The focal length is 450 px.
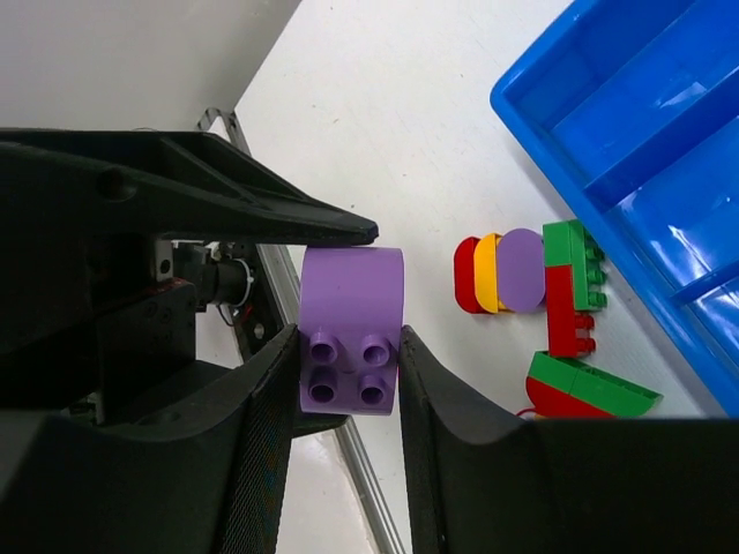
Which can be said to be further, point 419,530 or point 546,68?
point 546,68

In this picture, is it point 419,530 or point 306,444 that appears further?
point 306,444

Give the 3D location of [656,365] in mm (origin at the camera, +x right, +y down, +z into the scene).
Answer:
(193, 55, 301)

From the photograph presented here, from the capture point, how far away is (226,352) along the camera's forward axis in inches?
26.12

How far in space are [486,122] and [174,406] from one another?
1.274 feet

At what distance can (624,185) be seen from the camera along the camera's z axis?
0.30 m

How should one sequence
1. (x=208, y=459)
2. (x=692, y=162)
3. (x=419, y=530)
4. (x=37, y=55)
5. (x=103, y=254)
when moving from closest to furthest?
(x=208, y=459) → (x=419, y=530) → (x=103, y=254) → (x=692, y=162) → (x=37, y=55)

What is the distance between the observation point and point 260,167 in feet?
0.55

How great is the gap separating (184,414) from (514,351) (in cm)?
33.1

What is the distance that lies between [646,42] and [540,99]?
3.15 inches

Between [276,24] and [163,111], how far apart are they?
229 millimetres

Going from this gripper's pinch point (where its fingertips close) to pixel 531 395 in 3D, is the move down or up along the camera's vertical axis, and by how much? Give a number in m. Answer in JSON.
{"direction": "down", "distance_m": 0.064}

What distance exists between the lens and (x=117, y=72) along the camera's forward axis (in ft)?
2.12

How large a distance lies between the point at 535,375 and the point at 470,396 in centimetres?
26.1

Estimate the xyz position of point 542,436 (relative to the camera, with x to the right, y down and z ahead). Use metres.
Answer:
(0.014, 0.012, 0.036)

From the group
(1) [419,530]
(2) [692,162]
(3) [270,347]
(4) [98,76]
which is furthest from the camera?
(4) [98,76]

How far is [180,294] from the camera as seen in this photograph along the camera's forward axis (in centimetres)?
18.9

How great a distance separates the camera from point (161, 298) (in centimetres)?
17.8

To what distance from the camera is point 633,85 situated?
1.048ft

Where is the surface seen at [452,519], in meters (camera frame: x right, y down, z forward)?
(0.012, 0.034, 0.065)

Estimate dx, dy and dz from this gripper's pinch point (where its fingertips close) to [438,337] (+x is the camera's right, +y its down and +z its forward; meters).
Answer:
(0.070, 0.033, 0.272)

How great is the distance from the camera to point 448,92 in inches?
17.07

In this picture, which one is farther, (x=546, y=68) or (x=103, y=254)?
(x=546, y=68)

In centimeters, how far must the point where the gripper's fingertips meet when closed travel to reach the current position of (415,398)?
5.7

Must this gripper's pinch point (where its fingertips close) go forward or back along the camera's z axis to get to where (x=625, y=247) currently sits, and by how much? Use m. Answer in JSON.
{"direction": "forward", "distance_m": 0.094}

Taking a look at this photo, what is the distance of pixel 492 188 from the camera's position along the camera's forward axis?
0.40 meters

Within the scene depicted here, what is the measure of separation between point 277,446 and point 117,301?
9.8cm
